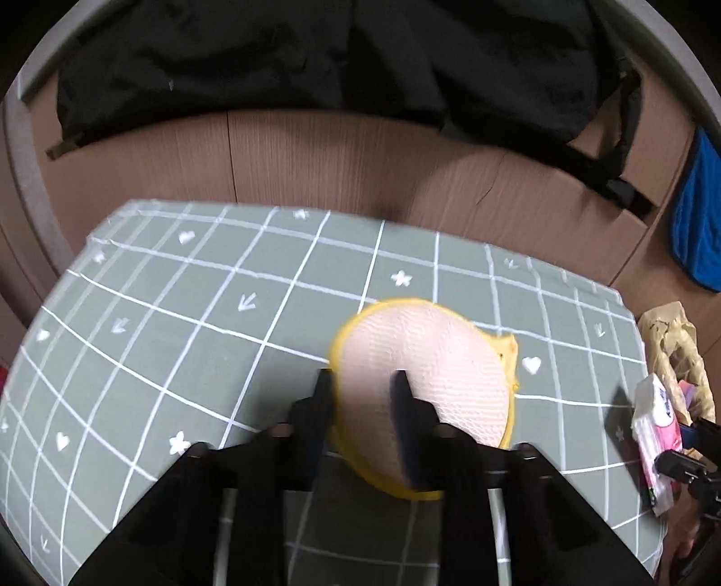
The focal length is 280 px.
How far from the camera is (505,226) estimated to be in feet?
0.725

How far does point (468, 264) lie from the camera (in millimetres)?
212

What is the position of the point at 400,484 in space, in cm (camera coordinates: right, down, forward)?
(1.6, 7.4, 9.5)

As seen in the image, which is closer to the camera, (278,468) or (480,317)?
(278,468)

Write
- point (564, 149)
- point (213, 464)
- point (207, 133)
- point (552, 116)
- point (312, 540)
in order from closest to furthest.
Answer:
point (213, 464)
point (312, 540)
point (552, 116)
point (564, 149)
point (207, 133)

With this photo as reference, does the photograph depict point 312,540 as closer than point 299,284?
Yes

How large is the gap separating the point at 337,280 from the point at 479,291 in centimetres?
10.6

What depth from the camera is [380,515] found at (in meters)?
0.099

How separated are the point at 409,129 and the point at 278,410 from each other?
0.686 ft

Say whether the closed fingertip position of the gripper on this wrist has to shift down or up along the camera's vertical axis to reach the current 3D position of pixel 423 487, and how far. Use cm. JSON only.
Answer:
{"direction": "down", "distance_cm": 1.8}

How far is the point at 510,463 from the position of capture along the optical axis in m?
0.065

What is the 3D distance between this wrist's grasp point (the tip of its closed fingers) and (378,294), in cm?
6.9

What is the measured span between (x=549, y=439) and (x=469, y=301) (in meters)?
0.112

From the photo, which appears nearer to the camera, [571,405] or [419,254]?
[571,405]

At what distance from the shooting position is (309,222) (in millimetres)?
223

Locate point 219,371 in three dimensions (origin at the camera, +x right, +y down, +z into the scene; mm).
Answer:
(-79, 37, 136)

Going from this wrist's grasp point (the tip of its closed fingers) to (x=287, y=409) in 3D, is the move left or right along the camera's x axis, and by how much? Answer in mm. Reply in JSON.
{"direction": "left", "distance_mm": 37}

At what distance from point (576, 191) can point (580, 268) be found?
94 millimetres

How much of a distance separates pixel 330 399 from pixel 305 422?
0.052 ft

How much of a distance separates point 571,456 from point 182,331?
259 mm

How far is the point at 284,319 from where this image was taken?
16.4 cm

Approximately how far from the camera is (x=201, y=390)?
0.128 m

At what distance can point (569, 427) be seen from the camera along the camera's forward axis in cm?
13.0

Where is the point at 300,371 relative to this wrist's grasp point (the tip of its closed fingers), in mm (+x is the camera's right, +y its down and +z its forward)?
(-33, 1, 14)

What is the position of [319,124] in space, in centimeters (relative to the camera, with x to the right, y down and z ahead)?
(-3.3, -14.3, 18.5)

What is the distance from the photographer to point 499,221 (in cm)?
21.9

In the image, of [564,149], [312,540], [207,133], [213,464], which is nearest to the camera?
[213,464]
